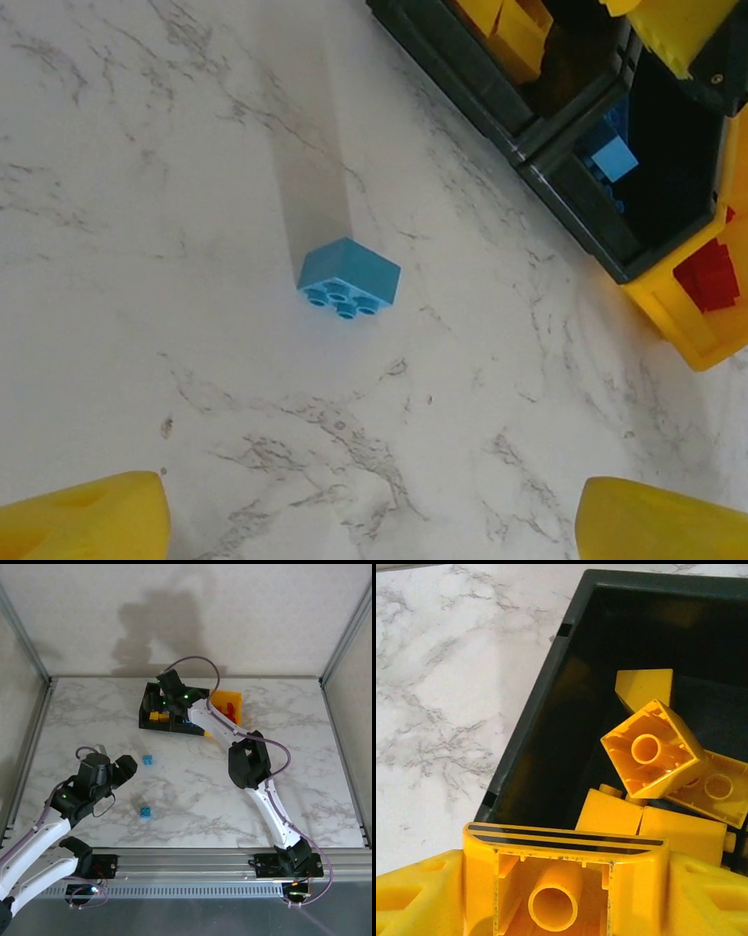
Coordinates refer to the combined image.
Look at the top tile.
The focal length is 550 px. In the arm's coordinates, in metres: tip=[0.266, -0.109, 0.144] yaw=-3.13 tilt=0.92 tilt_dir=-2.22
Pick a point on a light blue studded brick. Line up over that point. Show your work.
Light blue studded brick: pixel (349, 276)
Spot straight below the gripper: (143, 456)
Gap right in the image: about 0.066 m
Gap up in the image: about 0.072 m
Image right, in the arm's axes = (cos(yaw), sin(yaw)) = (cos(-3.13), sin(-3.13)) = (-1.000, -0.012)
Image up, in the arm's axes = (-sin(yaw), cos(yaw)) = (0.012, -1.000)
Move = gap right * image right + gap up * image up = 0.066 * (-1.000, -0.012) + 0.072 * (0.012, -1.000) = (-0.065, -0.073) m
Target = tip + move = (0.266, -0.109) + (-0.065, -0.073) = (0.201, -0.182) m
Distance to move = sqrt((-0.065)^2 + (-0.073)^2) = 0.098 m
Already lined up (within 0.02 m)? 0.098 >= 0.02, so no
